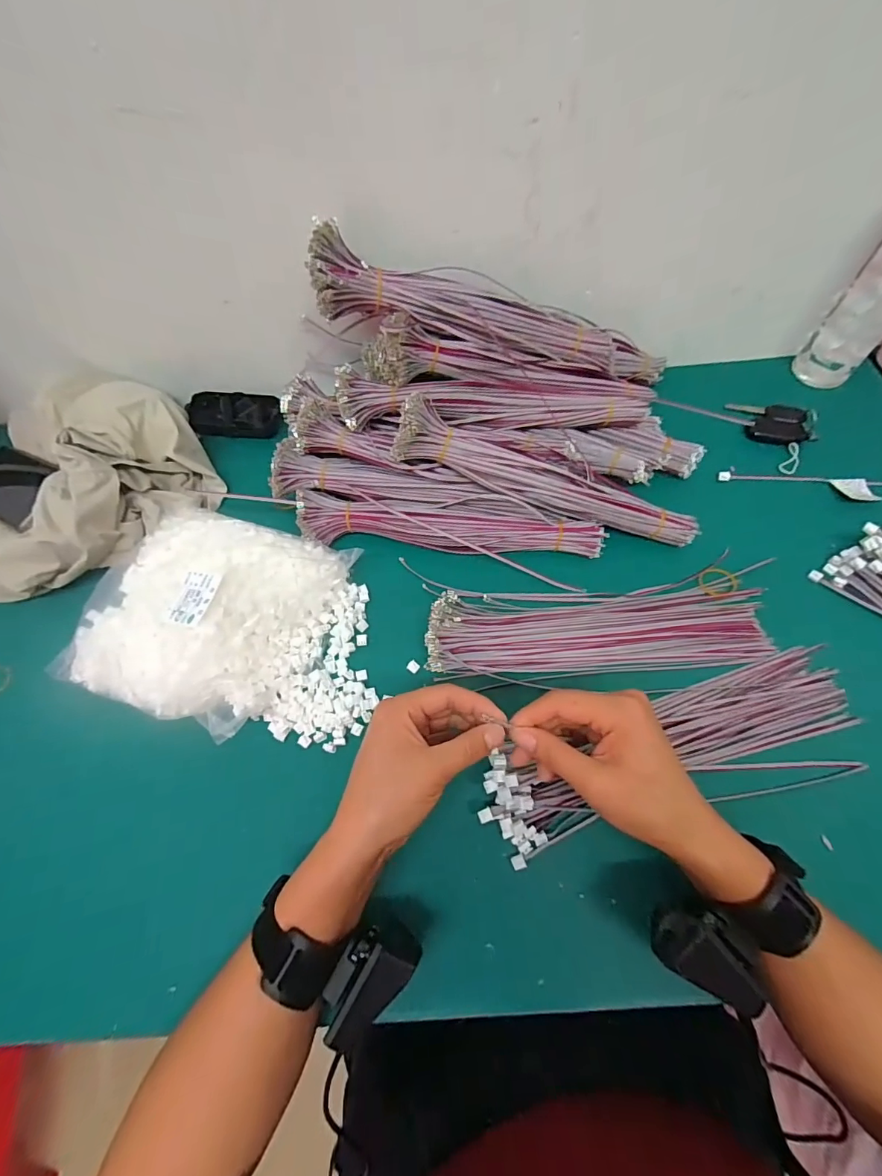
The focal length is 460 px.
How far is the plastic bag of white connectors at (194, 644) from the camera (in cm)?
40.6
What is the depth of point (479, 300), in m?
0.420
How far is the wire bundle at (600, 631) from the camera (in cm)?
41.6
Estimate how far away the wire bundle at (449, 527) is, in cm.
44.3
